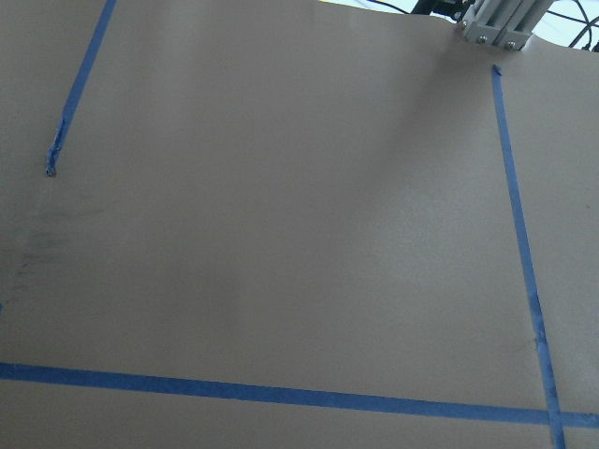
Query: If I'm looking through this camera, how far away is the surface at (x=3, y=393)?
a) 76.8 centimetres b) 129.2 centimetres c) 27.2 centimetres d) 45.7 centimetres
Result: c)
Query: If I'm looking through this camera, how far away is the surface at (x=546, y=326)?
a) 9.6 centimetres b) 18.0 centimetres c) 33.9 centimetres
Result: c)
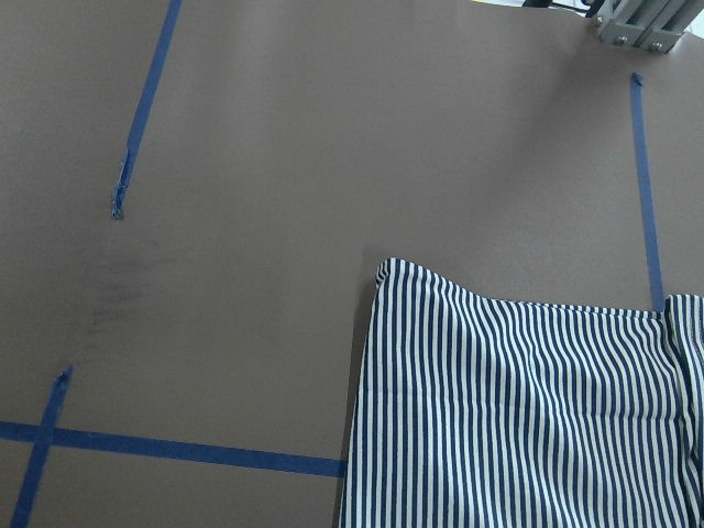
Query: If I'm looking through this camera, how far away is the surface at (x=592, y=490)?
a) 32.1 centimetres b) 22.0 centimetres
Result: a)
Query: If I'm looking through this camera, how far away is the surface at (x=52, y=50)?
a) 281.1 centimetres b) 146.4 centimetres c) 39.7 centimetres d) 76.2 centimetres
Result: c)
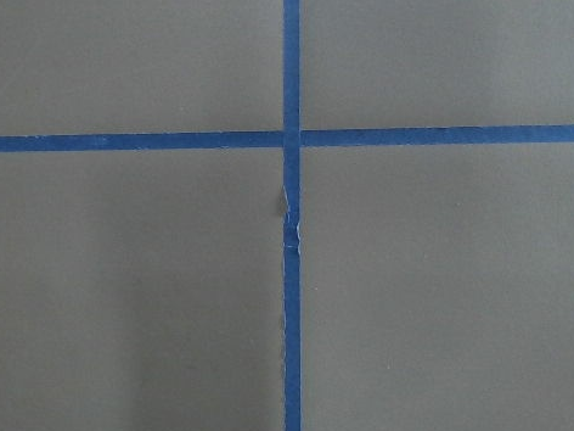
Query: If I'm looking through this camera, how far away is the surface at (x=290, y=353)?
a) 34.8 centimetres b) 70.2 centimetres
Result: a)
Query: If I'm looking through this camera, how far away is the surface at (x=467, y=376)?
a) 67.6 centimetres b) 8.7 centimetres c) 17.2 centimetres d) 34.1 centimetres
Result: d)
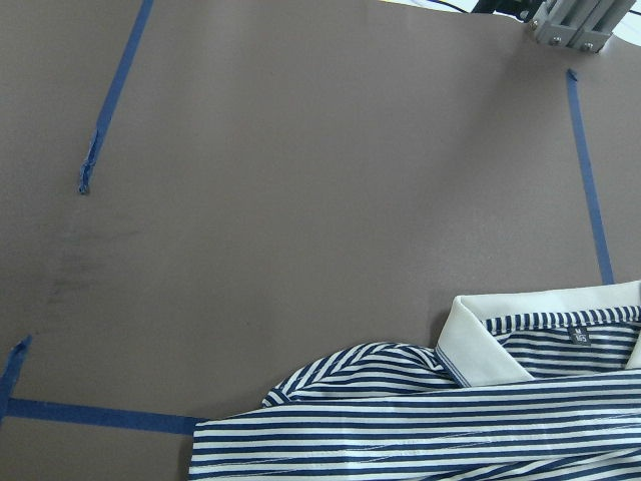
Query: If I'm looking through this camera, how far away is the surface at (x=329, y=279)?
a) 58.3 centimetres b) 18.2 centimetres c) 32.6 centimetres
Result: c)
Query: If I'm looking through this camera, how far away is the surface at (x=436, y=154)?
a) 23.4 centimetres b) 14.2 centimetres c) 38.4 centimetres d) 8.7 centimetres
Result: c)
